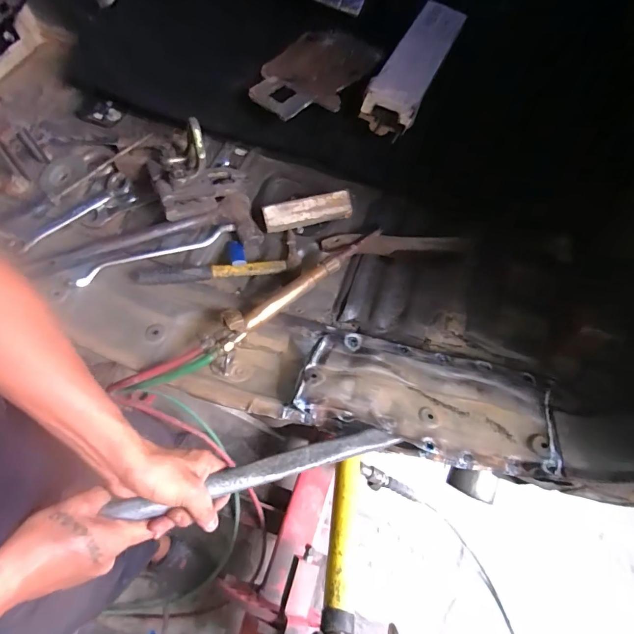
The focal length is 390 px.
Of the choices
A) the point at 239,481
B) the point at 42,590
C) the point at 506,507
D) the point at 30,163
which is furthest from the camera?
the point at 506,507

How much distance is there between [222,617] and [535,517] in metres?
0.982

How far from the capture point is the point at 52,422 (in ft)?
1.175

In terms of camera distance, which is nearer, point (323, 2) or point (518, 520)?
point (323, 2)

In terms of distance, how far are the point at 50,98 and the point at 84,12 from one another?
176 mm

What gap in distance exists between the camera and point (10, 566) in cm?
31.3

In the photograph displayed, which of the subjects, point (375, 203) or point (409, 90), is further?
point (375, 203)

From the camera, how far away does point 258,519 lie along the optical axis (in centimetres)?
103.9

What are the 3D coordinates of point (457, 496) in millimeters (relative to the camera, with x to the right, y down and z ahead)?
(405, 520, 1139)

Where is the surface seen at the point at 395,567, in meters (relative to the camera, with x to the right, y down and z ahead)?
(0.223, 0.708, 1.116)

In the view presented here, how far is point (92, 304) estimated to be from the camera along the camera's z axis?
1.933 ft

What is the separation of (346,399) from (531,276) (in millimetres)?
450

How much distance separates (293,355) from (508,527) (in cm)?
106.7

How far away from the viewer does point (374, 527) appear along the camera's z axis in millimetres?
1059

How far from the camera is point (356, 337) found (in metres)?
0.591

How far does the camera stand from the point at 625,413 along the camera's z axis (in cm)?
52.2

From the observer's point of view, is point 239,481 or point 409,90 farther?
point 409,90

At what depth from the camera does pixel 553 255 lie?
2.322 ft

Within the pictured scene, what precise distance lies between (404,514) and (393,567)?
140mm

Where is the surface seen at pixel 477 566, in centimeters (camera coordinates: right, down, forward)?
(46.5, 72.2, 114.3)

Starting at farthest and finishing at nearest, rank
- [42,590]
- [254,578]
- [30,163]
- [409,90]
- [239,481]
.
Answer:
[254,578], [30,163], [409,90], [239,481], [42,590]

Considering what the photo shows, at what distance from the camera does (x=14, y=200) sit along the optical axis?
66.6cm

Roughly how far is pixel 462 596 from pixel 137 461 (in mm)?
1143
